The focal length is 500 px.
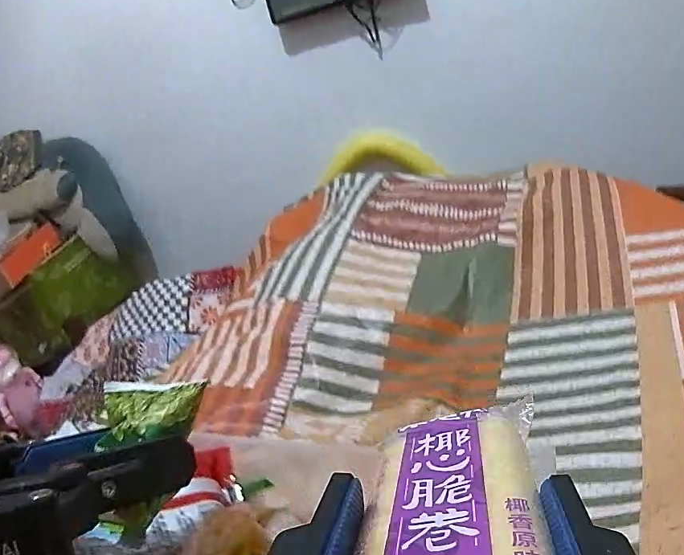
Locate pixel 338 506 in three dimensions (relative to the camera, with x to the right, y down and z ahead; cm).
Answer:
(-0.2, 4.8, 9.9)

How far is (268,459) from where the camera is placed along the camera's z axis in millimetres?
270

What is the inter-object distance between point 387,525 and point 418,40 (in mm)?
1390

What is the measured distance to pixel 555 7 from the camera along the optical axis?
3.699ft

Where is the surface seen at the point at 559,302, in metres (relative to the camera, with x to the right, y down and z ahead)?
(0.212, 0.020, 0.454)

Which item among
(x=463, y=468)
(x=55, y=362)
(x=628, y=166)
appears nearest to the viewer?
(x=463, y=468)

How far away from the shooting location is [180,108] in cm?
151.1

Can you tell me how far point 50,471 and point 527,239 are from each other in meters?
0.512

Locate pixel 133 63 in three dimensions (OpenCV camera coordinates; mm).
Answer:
(-724, -733, 1462)

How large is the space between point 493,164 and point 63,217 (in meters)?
1.409

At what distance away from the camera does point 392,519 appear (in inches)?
3.90

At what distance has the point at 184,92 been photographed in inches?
58.42

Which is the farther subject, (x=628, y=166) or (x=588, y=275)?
(x=628, y=166)

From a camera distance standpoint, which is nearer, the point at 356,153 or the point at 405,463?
the point at 405,463

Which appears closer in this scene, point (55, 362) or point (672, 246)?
point (672, 246)

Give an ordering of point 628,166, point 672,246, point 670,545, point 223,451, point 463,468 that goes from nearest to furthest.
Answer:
point 463,468 → point 670,545 → point 223,451 → point 672,246 → point 628,166

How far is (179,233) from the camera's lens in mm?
1739

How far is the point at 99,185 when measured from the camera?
5.200 ft

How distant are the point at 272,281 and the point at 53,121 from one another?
161.1 centimetres

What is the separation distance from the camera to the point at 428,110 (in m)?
1.364

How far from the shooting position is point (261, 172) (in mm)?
1564

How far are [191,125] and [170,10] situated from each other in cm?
40.1

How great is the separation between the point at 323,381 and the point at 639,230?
365 mm
